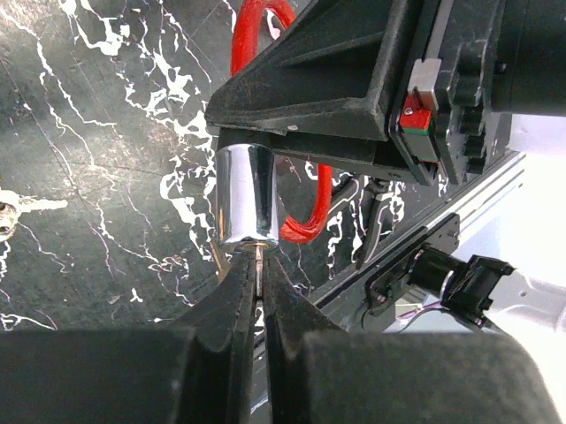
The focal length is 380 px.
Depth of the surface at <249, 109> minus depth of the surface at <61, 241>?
-12.0 centimeters
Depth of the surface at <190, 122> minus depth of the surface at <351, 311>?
-22.5 centimeters
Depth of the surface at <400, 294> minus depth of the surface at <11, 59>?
35.1 centimeters
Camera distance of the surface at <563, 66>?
10.5 centimeters
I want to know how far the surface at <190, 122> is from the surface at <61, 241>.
12.9 centimeters
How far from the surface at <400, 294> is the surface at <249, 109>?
48.7 centimeters
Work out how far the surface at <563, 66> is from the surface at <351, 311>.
45.1 centimeters
